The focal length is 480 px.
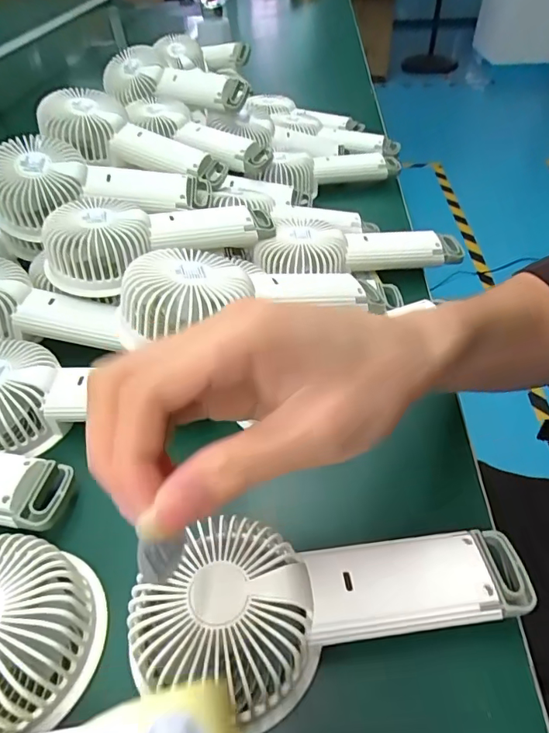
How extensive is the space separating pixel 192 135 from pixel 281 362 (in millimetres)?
450

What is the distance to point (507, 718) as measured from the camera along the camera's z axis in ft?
0.684

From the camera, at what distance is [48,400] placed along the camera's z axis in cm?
30.6

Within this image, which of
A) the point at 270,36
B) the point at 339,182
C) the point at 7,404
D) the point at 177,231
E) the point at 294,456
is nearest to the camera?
the point at 294,456

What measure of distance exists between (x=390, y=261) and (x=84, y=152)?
0.307 m

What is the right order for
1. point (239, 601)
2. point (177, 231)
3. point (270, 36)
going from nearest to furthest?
point (239, 601) → point (177, 231) → point (270, 36)

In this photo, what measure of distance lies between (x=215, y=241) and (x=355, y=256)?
0.119m

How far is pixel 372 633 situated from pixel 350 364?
12.5 centimetres

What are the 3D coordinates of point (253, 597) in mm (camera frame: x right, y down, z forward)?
(-9, 99, 208)

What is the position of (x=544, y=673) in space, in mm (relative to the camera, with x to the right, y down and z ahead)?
(154, 175, 275)

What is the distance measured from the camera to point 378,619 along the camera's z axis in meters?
0.211

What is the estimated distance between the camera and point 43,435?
0.313 metres

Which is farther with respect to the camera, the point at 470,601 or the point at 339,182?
the point at 339,182

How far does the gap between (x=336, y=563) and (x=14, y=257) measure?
40.5cm

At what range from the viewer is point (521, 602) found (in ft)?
0.724

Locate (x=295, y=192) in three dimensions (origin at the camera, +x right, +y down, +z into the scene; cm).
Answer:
(2.3, -18.7, 52.0)

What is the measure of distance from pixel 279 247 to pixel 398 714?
324mm

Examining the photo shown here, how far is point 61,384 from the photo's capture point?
31.1cm

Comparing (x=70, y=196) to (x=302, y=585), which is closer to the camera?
(x=302, y=585)

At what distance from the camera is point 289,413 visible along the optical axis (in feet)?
0.554

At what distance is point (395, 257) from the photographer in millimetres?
417

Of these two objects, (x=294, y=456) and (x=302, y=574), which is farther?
(x=302, y=574)

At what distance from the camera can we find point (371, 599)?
0.214m
